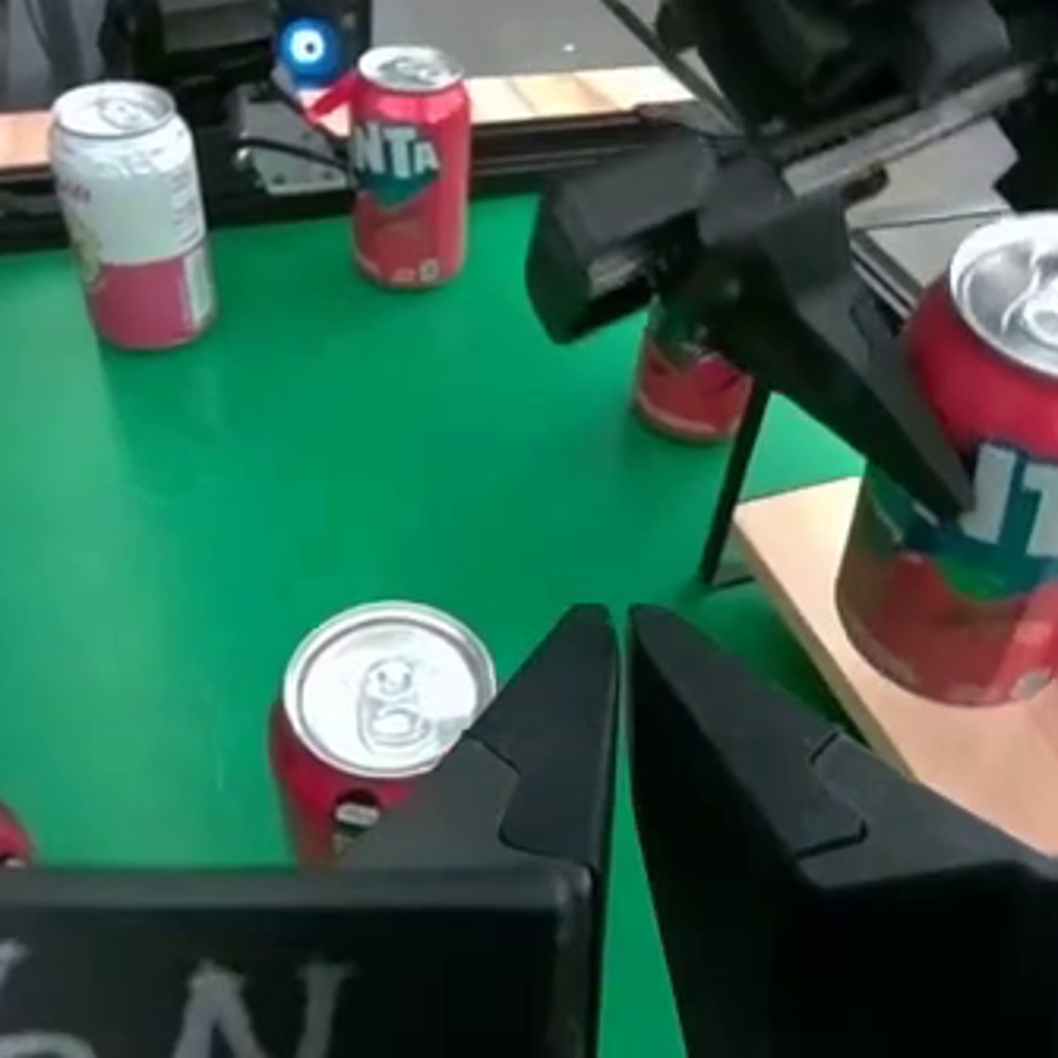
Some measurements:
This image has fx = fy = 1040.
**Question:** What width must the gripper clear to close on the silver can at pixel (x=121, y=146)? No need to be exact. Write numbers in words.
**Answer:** sixty-three millimetres

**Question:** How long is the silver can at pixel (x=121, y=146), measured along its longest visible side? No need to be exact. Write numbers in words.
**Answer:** one hundred twenty-six millimetres

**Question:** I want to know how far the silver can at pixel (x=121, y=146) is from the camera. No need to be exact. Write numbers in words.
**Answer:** four hundred sixty-four millimetres

